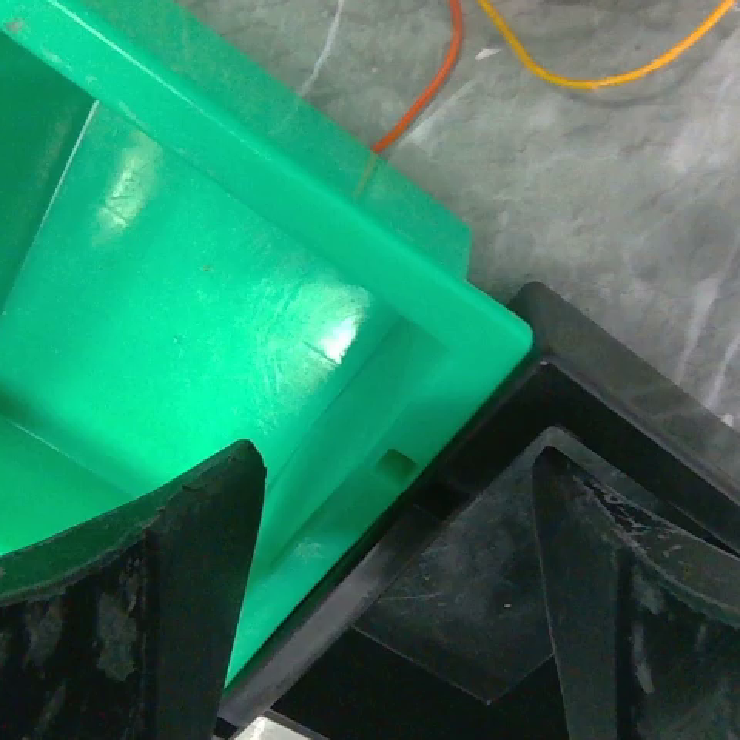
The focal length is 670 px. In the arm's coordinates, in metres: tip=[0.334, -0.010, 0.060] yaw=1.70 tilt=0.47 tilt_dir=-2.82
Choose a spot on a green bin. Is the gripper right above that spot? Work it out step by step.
Green bin: pixel (114, 276)
Going straight down, the gripper lands at: (396, 452)
Error right in the picture ~ -0.092 m
Error up in the picture ~ 0.022 m
Picture right, in the arm's axes = (cos(yaw), sin(yaw)) = (cos(1.70), sin(1.70)) = (-0.129, 0.992)
Picture up, in the arm's axes = (-sin(yaw), cos(yaw)) = (-0.992, -0.129)
Move = error right * picture right + error up * picture up = -0.092 * (-0.129, 0.992) + 0.022 * (-0.992, -0.129) = (-0.010, -0.094) m
New position = tip + move = (0.334, -0.010) + (-0.010, -0.094) = (0.324, -0.104) m
Length of the move = sqrt((-0.010)**2 + (-0.094)**2) = 0.095 m
Lined up (within 0.02 m)? 0.095 >= 0.02, so no
